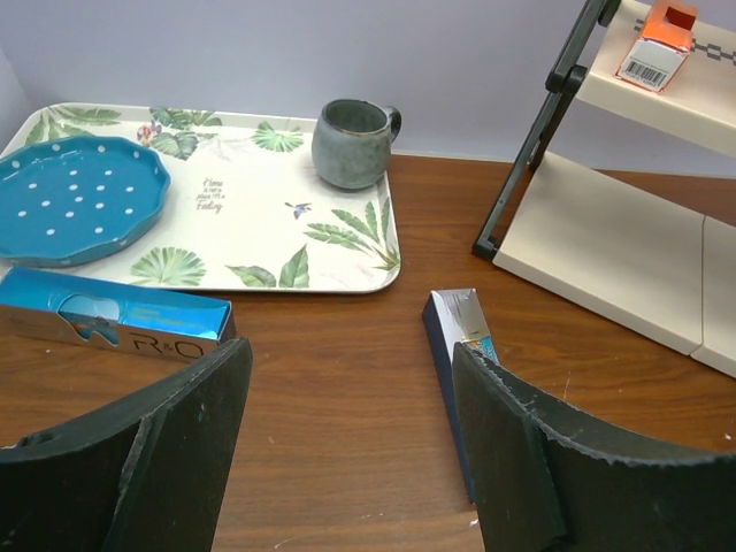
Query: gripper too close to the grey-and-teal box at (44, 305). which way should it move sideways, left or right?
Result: right
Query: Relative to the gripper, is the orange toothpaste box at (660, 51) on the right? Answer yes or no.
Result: Yes
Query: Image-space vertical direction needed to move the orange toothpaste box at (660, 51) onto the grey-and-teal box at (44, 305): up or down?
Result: down
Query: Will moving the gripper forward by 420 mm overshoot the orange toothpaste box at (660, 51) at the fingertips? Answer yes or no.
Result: Yes
